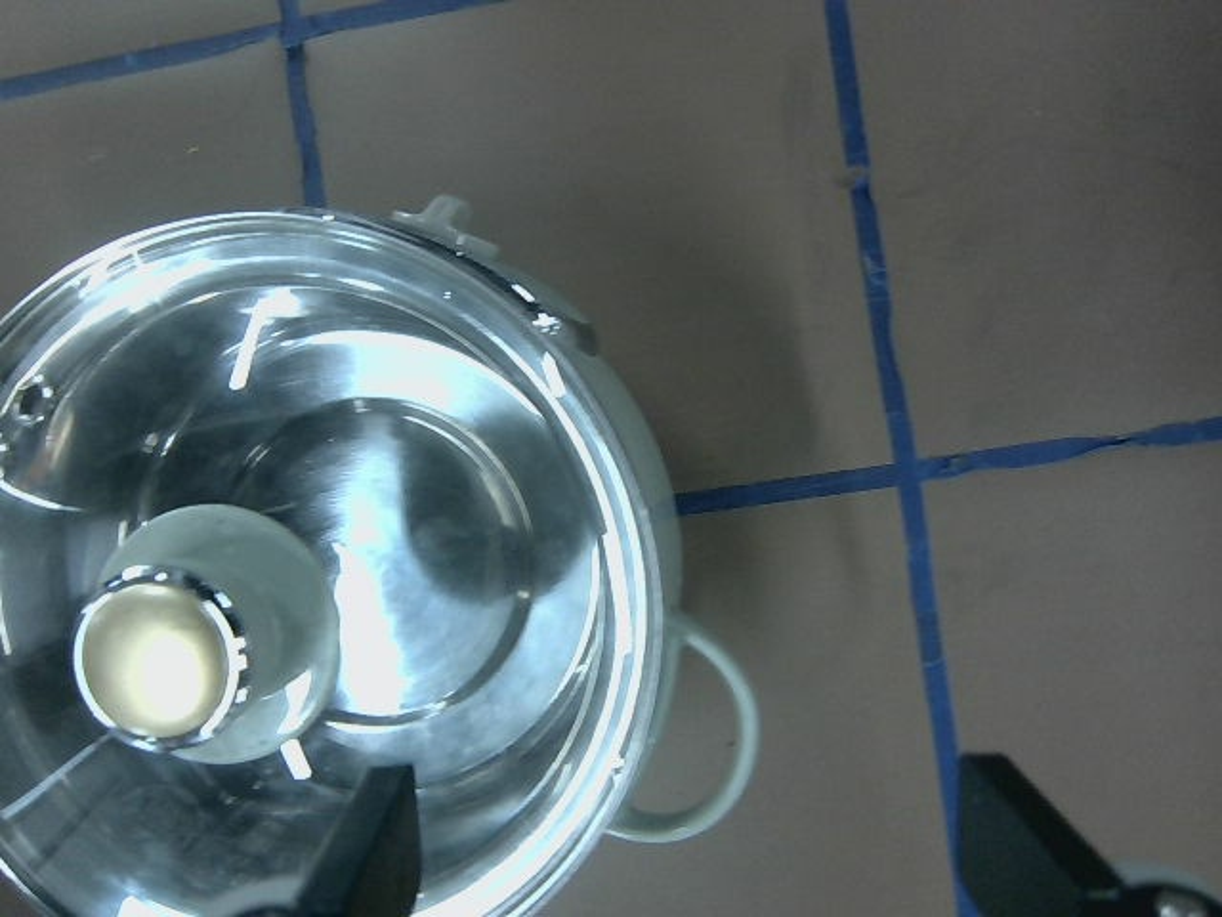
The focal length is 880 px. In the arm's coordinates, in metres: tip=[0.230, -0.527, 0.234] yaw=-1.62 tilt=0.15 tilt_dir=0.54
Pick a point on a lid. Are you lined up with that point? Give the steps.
Lid: at (422, 478)
Spot straight below the gripper: (687, 656)
Gap right in the image ≈ -0.105 m
Gap up in the image ≈ 0.059 m
Image right, in the arm's axes = (cos(yaw), sin(yaw)) = (cos(-1.62), sin(-1.62)) = (-0.049, -0.999)
Image up, in the arm's axes = (-sin(yaw), cos(yaw)) = (0.999, -0.049)
Move = gap right * image right + gap up * image up = -0.105 * (-0.049, -0.999) + 0.059 * (0.999, -0.049) = (0.064, 0.102) m
Target = tip + move = (0.230, -0.527) + (0.064, 0.102) = (0.294, -0.425) m
Length of the move = sqrt(0.064^2 + 0.102^2) = 0.120 m
Lined up (within 0.02 m)? 0.120 >= 0.02, so no
